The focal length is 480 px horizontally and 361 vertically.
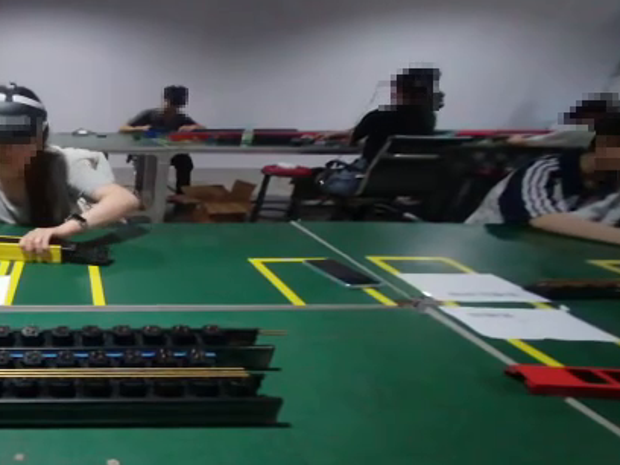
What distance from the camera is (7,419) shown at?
0.429m

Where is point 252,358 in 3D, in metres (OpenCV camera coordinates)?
(-0.068, 0.233, 0.693)

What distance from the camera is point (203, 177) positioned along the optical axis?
4331 mm

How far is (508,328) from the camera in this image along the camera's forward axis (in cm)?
107.7

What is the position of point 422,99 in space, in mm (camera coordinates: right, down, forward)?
(662, -1229, 4369)

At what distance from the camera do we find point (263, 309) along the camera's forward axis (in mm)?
939

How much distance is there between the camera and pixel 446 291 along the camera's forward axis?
124.4cm

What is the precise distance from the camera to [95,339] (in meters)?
0.596

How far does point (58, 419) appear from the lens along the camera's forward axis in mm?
458

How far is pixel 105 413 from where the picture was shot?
48.9 centimetres

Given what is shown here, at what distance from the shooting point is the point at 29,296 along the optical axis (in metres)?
0.818

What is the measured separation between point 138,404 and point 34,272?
596 millimetres

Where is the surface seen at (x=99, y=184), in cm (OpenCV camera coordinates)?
(-53.5, -19.6, 125.7)

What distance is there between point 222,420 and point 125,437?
11.8 cm
